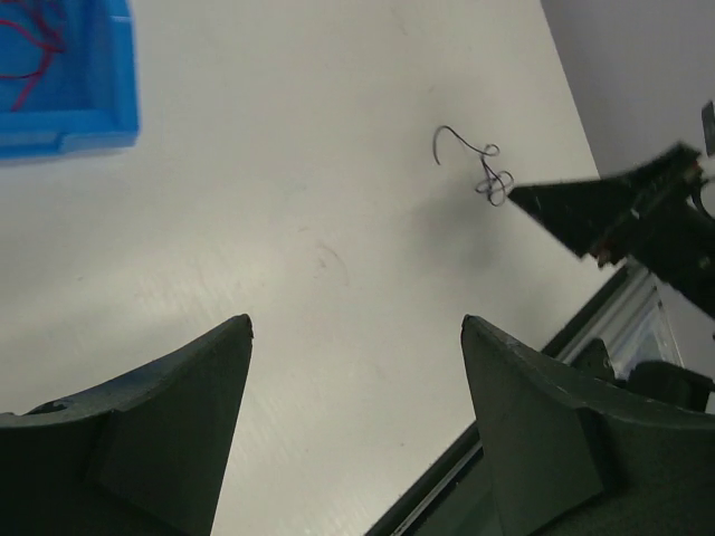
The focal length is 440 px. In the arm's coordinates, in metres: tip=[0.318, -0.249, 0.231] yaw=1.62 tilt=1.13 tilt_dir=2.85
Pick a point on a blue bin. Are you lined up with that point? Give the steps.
Blue bin: pixel (107, 113)
Spot straight below the gripper: (194, 330)
Offset right in the image ≈ -0.070 m
Offset up in the image ≈ 0.128 m
Image right, in the arm's axes = (cos(yaw), sin(yaw)) = (cos(1.62), sin(1.62)) = (-0.049, 0.999)
Image up, in the arm's axes = (-sin(yaw), cos(yaw)) = (-0.999, -0.049)
Move = offset right * image right + offset up * image up = -0.070 * (-0.049, 0.999) + 0.128 * (-0.999, -0.049) = (-0.124, -0.076) m
Goal = tip + move = (0.318, -0.249) + (-0.124, -0.076) = (0.194, -0.325) m
Length of the move = sqrt((-0.124)^2 + (-0.076)^2) = 0.145 m
Lined up (within 0.02 m)? 0.145 >= 0.02, so no
